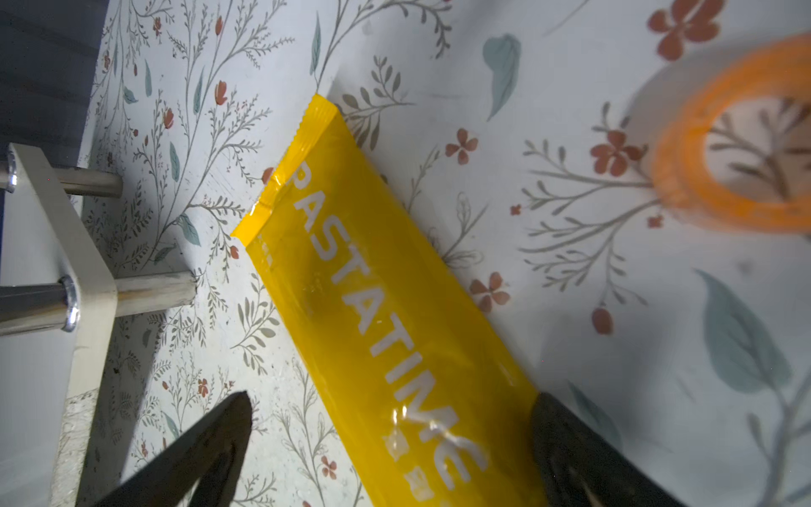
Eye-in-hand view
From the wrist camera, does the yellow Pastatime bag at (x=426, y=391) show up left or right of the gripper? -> right
